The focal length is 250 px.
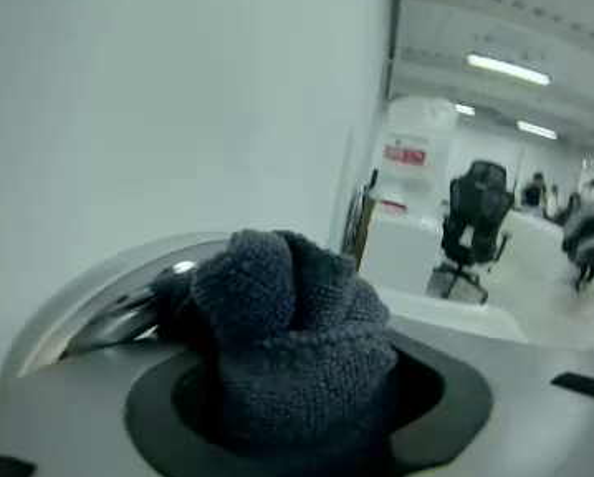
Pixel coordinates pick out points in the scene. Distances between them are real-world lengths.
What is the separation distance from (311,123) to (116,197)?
413 mm

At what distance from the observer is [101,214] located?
128mm

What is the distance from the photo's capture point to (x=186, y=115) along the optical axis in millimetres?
166

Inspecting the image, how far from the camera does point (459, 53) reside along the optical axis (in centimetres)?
256.8

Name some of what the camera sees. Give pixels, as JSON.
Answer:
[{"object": "dark blue-grey knitted cloth", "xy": [290, 332]}]

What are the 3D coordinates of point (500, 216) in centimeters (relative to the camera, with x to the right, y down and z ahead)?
(153.7, -11.0, 158.1)

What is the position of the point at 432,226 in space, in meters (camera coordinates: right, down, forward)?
(0.510, -0.034, 0.876)

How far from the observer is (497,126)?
4.234m

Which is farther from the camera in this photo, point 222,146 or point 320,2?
point 320,2

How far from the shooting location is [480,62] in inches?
87.68

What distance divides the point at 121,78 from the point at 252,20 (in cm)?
16.0

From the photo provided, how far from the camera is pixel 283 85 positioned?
300 mm

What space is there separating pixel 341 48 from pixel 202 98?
574 millimetres

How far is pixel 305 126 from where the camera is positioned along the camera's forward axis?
1.419 ft

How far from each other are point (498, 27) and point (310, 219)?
316.7cm

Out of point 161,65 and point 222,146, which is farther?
point 222,146

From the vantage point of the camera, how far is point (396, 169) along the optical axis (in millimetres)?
852

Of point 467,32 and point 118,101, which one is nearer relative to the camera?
point 118,101
